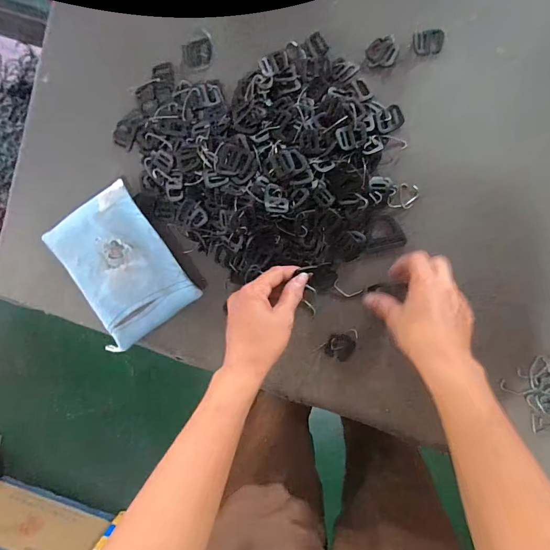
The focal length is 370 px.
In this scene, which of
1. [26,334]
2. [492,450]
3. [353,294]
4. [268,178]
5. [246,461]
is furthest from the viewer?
[26,334]

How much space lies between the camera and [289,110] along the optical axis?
1.287 feet

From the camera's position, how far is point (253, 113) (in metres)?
0.39

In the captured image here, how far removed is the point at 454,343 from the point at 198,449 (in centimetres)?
22.7

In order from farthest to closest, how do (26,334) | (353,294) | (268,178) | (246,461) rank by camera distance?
(26,334), (246,461), (353,294), (268,178)

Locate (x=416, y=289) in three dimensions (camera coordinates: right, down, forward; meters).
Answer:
(0.132, 0.014, 0.344)

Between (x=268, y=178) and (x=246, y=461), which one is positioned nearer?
(x=268, y=178)

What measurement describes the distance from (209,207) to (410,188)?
224 mm

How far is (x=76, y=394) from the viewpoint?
1216 millimetres

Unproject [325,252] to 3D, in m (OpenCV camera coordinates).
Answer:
(0.057, -0.025, 0.417)

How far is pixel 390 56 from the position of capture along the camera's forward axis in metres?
0.40

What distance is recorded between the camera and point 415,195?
410 mm

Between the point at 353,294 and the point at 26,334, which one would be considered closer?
the point at 353,294

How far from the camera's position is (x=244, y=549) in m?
0.41

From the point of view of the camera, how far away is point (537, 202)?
40.8 centimetres

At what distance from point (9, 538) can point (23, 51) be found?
1.17 m

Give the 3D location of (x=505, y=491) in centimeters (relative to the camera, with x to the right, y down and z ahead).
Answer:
(15.9, 14.9, 25.3)

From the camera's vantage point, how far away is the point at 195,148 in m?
0.40

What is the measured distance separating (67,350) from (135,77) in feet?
3.32

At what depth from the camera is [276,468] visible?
0.56 meters

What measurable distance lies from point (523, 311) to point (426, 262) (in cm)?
15.8

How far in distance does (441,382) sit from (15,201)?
0.51 m

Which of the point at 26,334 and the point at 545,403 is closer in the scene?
the point at 545,403
